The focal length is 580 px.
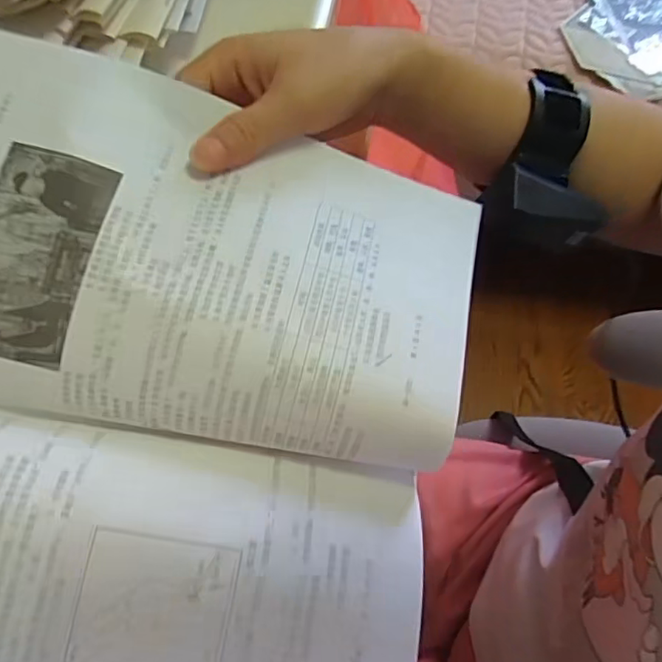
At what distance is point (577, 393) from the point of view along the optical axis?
1.070m

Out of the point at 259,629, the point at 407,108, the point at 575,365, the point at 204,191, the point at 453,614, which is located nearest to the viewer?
the point at 259,629

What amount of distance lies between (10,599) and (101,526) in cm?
4.0

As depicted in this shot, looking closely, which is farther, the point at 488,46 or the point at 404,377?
the point at 488,46

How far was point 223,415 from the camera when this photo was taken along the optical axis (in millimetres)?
254

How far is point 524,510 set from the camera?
48.0 cm

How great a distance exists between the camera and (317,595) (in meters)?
0.229

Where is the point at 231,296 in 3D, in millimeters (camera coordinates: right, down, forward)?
(-44, -15, 260)

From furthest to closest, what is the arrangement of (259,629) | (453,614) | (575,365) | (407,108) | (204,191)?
1. (575,365)
2. (453,614)
3. (407,108)
4. (204,191)
5. (259,629)

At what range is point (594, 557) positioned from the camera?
31.3 centimetres

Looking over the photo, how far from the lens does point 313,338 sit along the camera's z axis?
259 mm

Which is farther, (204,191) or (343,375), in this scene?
(204,191)

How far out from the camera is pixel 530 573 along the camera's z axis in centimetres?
42.1

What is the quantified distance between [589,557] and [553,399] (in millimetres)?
801

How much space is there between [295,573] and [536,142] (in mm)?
265

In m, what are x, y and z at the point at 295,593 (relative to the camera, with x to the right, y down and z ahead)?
(-0.014, 0.106, 0.228)

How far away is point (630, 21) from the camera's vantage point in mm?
826

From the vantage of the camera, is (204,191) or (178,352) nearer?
(178,352)

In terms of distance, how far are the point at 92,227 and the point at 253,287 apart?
74mm

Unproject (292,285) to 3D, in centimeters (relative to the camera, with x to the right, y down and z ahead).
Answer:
(-1.7, -2.0, 26.8)

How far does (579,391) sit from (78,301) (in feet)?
3.287

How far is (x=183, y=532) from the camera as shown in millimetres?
229

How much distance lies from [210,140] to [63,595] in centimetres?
20.4
